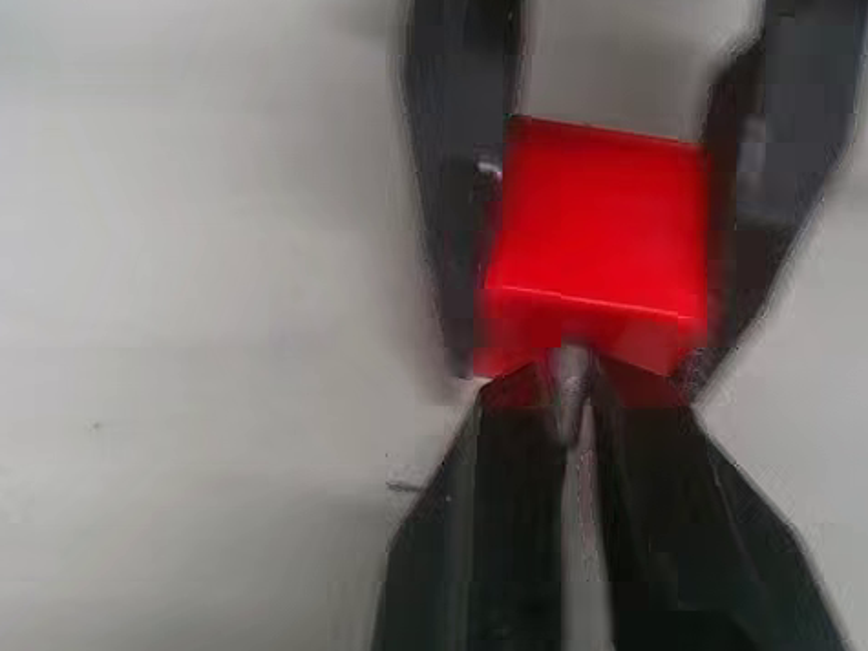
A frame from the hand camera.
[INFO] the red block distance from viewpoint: 91 mm
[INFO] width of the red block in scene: 27 mm
